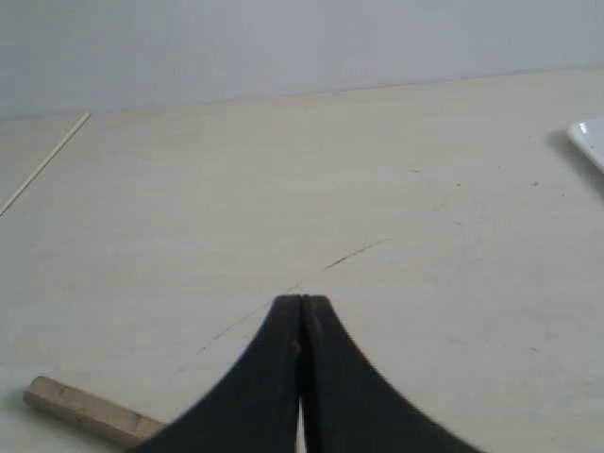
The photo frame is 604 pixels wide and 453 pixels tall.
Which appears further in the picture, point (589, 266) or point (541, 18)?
point (541, 18)

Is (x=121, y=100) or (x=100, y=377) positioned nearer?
(x=100, y=377)

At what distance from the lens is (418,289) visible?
1.144ft

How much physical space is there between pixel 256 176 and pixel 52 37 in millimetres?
369

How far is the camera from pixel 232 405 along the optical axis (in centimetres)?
7.0

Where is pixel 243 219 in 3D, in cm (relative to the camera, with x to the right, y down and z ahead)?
(-5.4, 1.3, 44.4)

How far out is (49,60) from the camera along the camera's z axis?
65.2 cm

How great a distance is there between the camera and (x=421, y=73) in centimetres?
65.7

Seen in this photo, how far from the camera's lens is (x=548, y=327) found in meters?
0.309

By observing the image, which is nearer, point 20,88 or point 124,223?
point 124,223

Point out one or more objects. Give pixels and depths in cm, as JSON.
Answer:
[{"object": "short wooden stick", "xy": [85, 410], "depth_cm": 27.8}, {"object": "thin pale rod", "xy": [42, 163], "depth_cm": 58.2}]

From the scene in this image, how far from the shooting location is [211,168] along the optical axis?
53.0 cm

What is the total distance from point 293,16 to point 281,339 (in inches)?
23.25

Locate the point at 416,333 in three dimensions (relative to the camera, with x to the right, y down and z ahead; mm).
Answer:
(79, 87, 317)

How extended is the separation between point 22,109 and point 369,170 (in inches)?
21.20

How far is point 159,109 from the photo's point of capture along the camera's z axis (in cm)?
69.2

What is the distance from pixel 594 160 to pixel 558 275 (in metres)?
0.168

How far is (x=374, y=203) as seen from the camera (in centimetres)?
44.3
